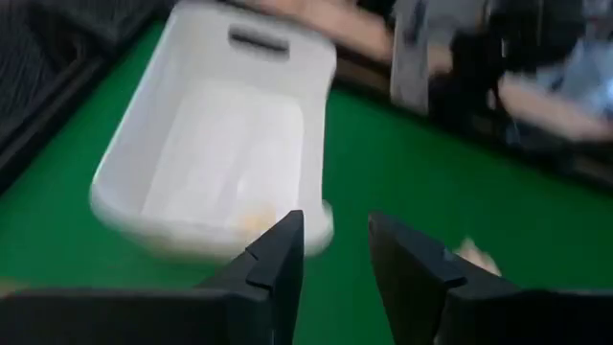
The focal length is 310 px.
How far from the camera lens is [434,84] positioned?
359 mm

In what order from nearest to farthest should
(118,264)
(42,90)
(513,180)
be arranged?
1. (118,264)
2. (42,90)
3. (513,180)

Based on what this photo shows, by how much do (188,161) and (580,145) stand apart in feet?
1.495

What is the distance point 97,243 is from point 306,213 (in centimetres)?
15.5

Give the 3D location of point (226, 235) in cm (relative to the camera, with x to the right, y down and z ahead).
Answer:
(-5.6, 4.0, 21.0)

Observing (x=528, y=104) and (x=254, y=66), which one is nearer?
(x=254, y=66)

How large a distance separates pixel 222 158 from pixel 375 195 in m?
0.145

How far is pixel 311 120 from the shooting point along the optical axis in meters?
0.311

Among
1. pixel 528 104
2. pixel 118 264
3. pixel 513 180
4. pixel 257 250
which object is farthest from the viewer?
pixel 528 104

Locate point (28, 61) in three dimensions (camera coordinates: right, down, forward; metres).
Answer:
(-0.239, -0.097, 0.262)

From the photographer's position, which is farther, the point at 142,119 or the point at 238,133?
the point at 238,133

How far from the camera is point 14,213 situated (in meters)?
0.209

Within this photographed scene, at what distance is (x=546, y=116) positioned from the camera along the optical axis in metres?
0.387

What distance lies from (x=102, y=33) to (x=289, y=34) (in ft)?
0.550

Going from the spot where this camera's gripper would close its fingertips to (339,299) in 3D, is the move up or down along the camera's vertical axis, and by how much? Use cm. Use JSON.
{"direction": "down", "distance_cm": 7.7}

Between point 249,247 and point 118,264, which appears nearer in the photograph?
point 249,247

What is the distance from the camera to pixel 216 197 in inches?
9.79

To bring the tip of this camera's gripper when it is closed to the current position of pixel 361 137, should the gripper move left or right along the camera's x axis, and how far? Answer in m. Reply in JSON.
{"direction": "right", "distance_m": 0.045}

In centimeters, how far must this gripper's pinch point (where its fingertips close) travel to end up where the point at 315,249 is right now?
15.1

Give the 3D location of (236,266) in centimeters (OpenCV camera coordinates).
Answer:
(-1.6, 2.0, 6.7)

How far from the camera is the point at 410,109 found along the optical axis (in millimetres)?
359

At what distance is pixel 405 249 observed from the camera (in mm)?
76

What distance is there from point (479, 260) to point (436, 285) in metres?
0.272

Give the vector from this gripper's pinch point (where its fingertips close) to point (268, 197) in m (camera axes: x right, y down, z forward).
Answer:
(-0.044, -0.001, 0.151)

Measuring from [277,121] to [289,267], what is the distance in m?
0.241

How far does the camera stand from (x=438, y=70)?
13.99 inches

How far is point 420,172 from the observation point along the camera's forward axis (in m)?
0.324
